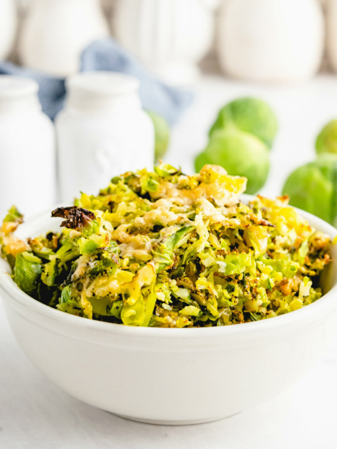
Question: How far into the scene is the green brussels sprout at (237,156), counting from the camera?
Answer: roughly 46.0 cm

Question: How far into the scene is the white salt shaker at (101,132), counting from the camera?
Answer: roughly 44.7 cm

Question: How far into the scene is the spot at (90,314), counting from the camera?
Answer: roughly 29.9 cm

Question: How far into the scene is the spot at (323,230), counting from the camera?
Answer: roughly 34.5 cm

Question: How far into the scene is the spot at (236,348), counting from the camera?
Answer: roughly 29.4 cm

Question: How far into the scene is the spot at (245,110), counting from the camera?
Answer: roughly 51.1 cm

